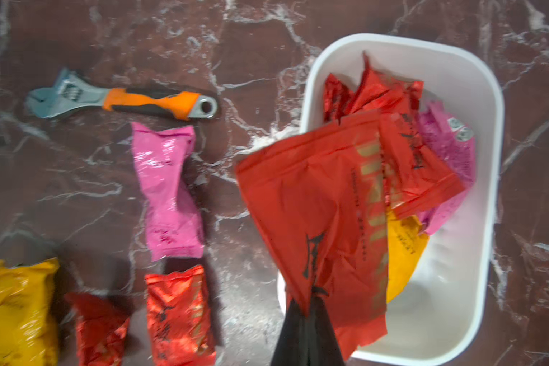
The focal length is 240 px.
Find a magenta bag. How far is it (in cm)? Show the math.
Position in the image: (160, 150)
Endpoints: (162, 131), (173, 255)
Span in the image = √((173 - 162)² + (255 - 131)²) = 124 px
Physical span ≈ 11.6 cm
Distance = focal length × physical span / span in the image = 240 × 11.6 / 124 = 22.5 cm
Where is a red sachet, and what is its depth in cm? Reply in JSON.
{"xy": [101, 322], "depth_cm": 22.4}
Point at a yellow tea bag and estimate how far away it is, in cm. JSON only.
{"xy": [19, 326], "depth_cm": 22.5}
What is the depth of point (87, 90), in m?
0.26
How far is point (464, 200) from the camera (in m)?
0.22
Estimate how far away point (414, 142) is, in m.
0.20
